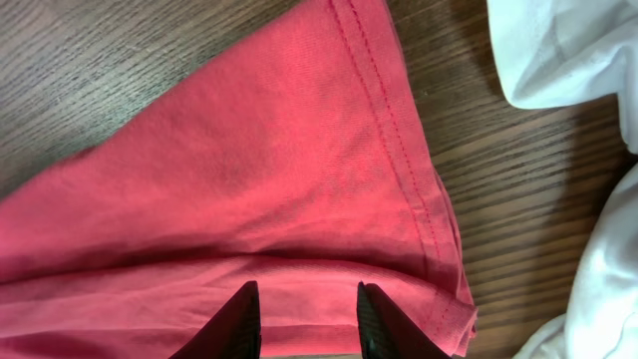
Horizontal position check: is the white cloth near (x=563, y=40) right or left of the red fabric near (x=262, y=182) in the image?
Right

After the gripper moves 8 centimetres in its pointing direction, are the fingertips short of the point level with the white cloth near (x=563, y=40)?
No

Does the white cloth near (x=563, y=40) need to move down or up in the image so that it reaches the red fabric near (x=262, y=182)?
Down

